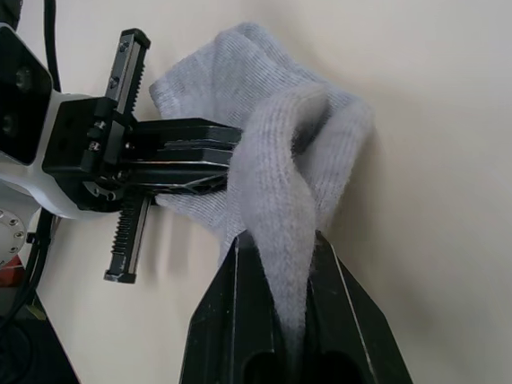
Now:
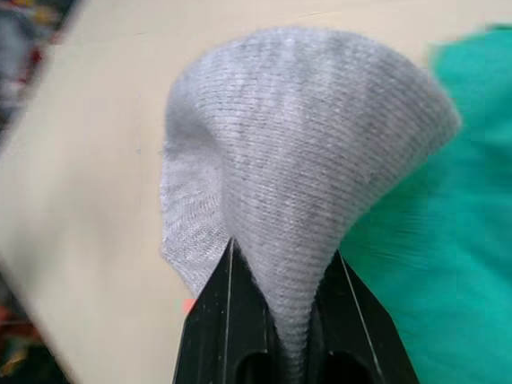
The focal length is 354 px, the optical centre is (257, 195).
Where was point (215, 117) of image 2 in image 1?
moved
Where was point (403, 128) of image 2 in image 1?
moved
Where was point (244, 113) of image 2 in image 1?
moved
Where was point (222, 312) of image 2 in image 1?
on the gripper
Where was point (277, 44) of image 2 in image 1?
moved
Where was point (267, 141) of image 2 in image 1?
moved
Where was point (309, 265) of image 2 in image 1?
moved
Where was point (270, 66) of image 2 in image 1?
moved
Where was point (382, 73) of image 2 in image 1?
moved
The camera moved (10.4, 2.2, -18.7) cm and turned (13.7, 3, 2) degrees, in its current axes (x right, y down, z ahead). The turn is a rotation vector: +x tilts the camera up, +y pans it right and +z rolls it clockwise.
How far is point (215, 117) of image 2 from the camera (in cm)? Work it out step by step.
Same point in image 1: it moved, so can't triangulate
Depth by eye: about 7.0 cm
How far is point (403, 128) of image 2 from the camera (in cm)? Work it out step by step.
Same point in image 1: it moved, so can't triangulate
Depth by eye: about 6.0 cm
